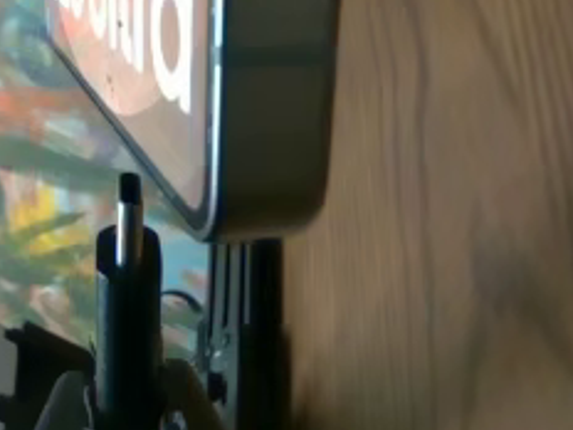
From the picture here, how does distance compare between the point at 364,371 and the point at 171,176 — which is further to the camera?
the point at 364,371

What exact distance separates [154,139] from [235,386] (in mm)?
432

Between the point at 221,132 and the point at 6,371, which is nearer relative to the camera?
the point at 221,132

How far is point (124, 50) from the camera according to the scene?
0.227 ft

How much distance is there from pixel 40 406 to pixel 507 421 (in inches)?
8.01

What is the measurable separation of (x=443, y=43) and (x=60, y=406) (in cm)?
41.8

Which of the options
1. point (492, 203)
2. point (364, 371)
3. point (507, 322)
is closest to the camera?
point (507, 322)

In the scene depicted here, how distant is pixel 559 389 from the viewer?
33.4 cm

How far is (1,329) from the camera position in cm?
39.1

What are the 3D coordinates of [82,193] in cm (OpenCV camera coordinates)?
(-30.9, -3.0, 119.4)

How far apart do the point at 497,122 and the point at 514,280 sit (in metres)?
0.083

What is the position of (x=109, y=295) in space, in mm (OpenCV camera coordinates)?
(-20, 9, 88)

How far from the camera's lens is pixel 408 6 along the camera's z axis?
20.23 inches

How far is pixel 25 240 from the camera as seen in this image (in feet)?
4.281

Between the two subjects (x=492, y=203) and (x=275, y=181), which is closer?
(x=275, y=181)

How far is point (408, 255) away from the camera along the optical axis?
17.17 inches

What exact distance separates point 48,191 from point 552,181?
37.25 inches

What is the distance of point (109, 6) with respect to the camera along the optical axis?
7.3cm

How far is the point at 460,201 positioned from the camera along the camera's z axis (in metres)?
0.416

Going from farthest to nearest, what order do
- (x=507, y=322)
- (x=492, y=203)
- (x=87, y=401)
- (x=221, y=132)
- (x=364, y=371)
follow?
(x=364, y=371) > (x=492, y=203) > (x=507, y=322) > (x=87, y=401) > (x=221, y=132)

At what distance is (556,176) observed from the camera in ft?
1.213

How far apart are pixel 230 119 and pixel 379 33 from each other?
50.0 cm

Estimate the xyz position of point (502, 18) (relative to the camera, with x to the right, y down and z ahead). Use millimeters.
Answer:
(107, -101, 433)
